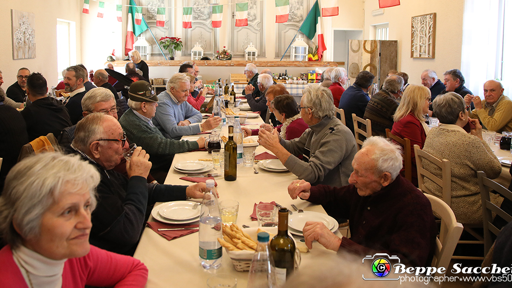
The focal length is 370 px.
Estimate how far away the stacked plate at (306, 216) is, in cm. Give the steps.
Edges: (288, 225), (336, 221)
Physical span ≈ 21.8 cm
Span in the image = sqrt((336 - 288)^2 + (225 - 221)^2) = 48 px
Distance = focal length * physical span / span in the image = 370 * 21.8 / 48 = 168.0 cm
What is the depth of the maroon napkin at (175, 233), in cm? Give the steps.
Edges: (146, 225), (198, 225)
Physical span ≈ 22.9 cm
Span in the image = 198 - 146 = 52 px
Distance = focal length * physical span / span in the image = 370 * 22.9 / 52 = 162.9 cm
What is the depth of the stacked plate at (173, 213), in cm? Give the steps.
Edges: (151, 213), (200, 211)
Physical span ≈ 23.6 cm
Span in the image = sqrt((200 - 151)^2 + (213 - 211)^2) = 49 px
Distance = focal length * physical span / span in the image = 370 * 23.6 / 49 = 178.2 cm
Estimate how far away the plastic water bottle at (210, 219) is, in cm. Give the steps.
Edges: (210, 179), (209, 269)
Physical span ≈ 32.8 cm
Span in the image = sqrt((210 - 209)^2 + (269 - 179)^2) = 90 px
Distance = focal length * physical span / span in the image = 370 * 32.8 / 90 = 134.8 cm
